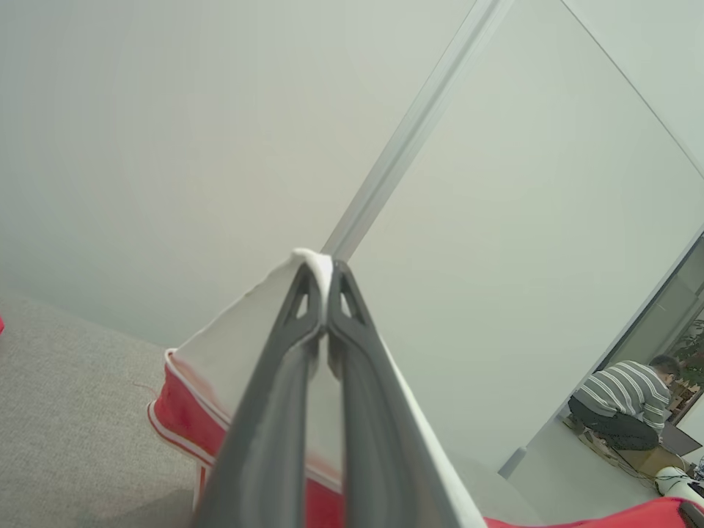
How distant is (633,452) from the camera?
2.386 m

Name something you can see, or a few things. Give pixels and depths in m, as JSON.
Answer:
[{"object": "seated person", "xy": [628, 399], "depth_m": 2.303}]

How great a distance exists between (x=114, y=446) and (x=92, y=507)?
5.1 cm

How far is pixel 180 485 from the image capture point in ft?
0.910

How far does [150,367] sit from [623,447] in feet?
9.703

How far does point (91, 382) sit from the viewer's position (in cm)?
30.9

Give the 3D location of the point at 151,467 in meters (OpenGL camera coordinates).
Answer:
(-0.161, -0.166, -0.274)

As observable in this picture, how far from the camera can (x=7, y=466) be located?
0.689 feet

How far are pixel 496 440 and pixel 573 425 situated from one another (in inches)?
74.75

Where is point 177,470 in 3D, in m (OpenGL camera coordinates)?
(-0.145, -0.173, -0.286)

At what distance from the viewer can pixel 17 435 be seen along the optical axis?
0.754ft

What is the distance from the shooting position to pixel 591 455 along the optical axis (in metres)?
2.287

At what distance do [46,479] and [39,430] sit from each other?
0.042m

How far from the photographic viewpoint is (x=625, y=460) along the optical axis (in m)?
2.400

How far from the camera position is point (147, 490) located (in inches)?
10.11
